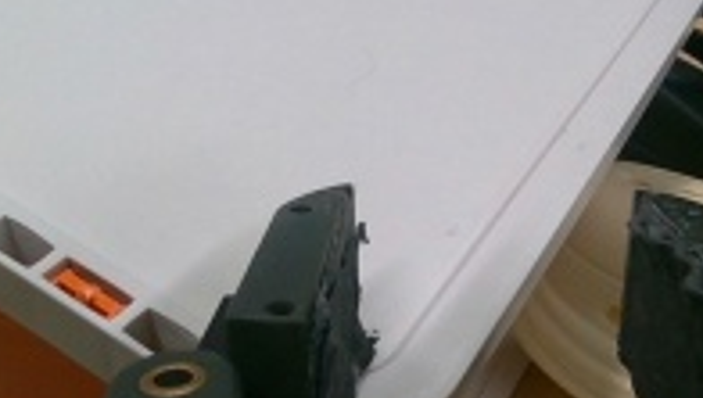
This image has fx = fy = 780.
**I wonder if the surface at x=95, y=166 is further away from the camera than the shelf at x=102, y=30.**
No.

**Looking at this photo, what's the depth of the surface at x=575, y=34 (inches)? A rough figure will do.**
7 in or so.

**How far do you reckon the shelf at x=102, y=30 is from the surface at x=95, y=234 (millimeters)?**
Best guess: 58 mm.

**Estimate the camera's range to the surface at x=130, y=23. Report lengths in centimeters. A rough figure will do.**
Close to 16 cm.

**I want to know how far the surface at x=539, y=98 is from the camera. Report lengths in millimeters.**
Roughly 153 mm.

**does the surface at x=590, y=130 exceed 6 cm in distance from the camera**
Yes.

